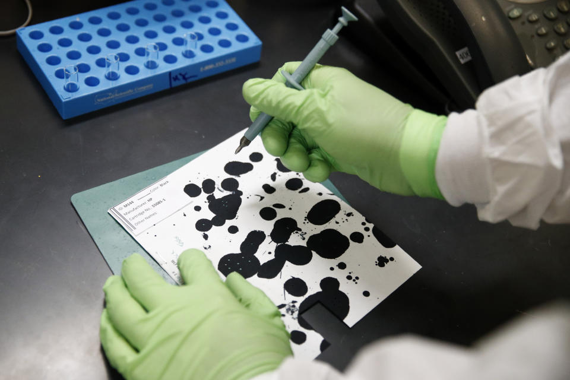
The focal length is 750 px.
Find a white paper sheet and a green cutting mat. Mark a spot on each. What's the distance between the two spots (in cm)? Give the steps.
White paper sheet: pixel (268, 236), depth ≈ 63.5 cm
Green cutting mat: pixel (116, 195), depth ≈ 63.3 cm
Difference across the image ≈ 13.2 cm
Depth difference = 63.5 - 63.3 = 0.2 cm
Distance = sqrt(difference across the image^2 + depth difference^2) = sqrt(13.2^2 + 0.2^2) = 13.2 cm
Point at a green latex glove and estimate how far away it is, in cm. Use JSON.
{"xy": [348, 130], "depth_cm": 59.5}
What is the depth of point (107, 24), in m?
0.729
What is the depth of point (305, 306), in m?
0.599
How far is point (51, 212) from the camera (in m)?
0.614
